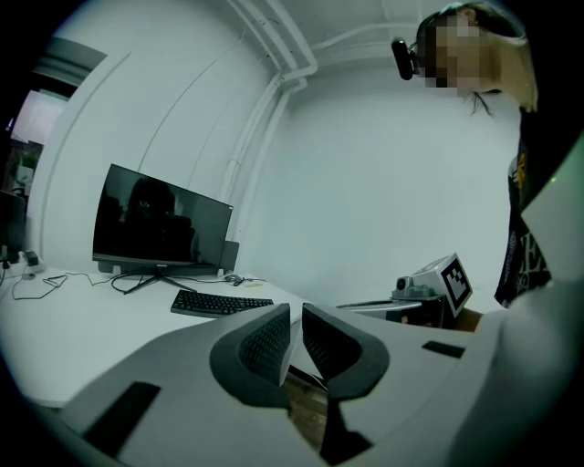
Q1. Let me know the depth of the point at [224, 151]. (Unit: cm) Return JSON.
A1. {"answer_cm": 86.8}

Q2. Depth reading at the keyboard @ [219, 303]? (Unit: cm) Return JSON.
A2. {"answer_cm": 50.9}

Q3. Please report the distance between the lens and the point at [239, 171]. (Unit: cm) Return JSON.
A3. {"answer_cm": 99.0}

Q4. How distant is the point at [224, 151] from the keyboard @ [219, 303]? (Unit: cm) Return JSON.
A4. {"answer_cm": 99.4}

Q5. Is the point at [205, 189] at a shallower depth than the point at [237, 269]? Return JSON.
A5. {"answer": true}

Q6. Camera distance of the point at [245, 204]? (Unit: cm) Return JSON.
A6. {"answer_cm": 103.6}

